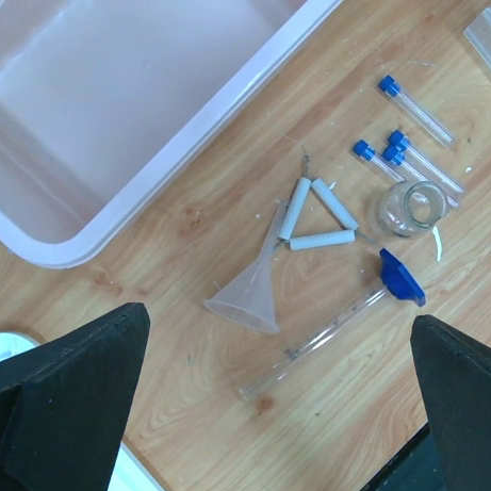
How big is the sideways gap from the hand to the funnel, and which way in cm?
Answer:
left by 3.0
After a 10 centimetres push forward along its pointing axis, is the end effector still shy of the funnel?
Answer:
Yes.
